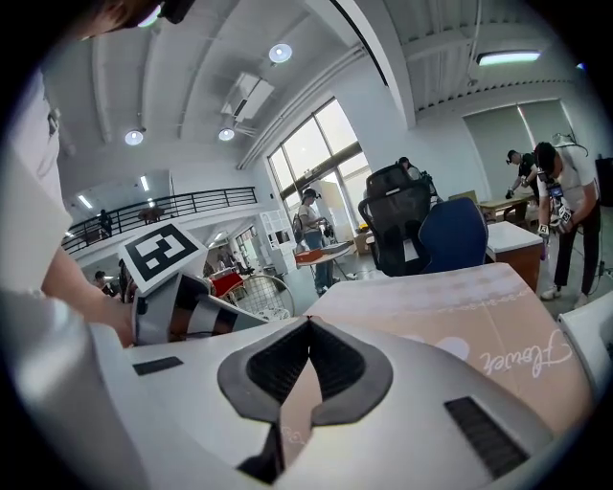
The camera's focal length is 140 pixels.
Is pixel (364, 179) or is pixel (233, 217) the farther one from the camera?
pixel (233, 217)
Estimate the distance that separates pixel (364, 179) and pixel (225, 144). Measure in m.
5.86
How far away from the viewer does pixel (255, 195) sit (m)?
6.10
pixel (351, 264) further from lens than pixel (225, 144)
No.
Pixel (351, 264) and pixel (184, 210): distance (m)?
5.54
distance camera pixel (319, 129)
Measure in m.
3.80
